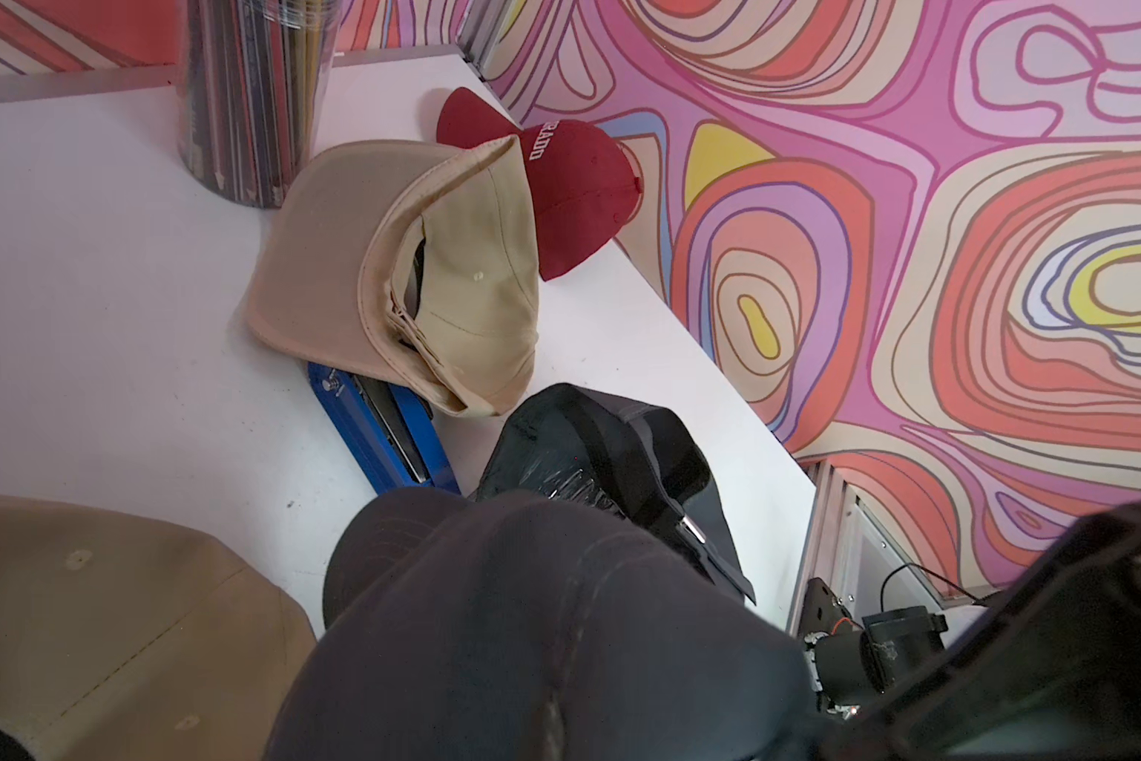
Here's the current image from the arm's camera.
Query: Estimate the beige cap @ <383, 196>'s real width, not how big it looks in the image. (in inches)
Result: Looks like 8.6 in.
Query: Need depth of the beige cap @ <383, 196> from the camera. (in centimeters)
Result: I'd say 36.6 cm.
